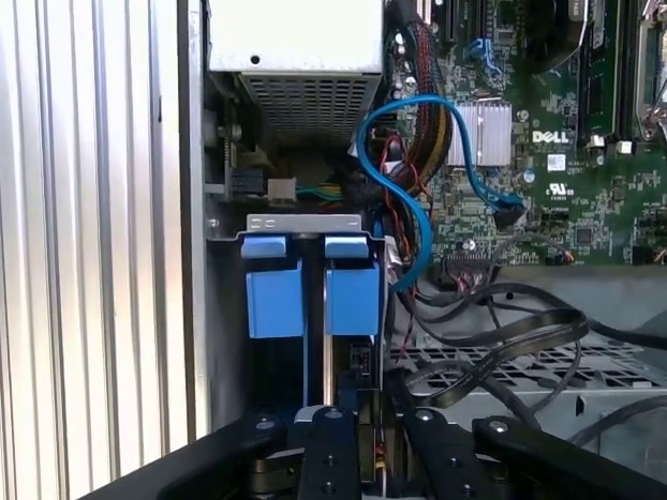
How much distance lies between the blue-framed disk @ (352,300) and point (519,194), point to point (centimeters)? 19.6 centimeters
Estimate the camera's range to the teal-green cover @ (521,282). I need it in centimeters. Teal-green cover not found
